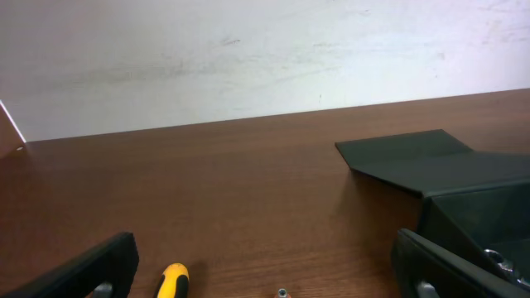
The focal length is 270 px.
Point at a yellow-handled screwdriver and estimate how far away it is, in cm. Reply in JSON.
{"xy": [174, 284], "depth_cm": 23.7}
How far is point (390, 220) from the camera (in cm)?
32.2
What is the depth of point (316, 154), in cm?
47.0
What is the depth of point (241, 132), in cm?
57.0
